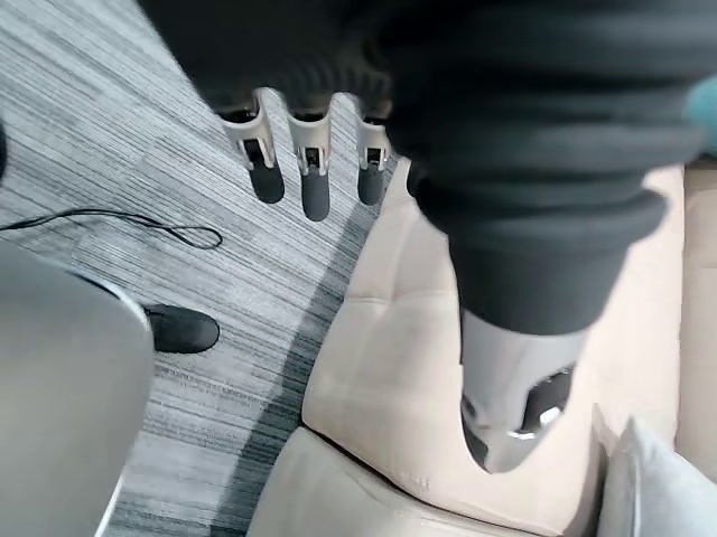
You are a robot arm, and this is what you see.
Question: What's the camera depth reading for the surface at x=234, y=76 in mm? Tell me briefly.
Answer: In camera coordinates, the surface at x=234, y=76 has a depth of 77 mm.

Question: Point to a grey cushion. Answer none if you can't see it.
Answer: x=662, y=482

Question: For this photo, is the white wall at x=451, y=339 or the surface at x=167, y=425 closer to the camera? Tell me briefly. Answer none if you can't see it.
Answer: none

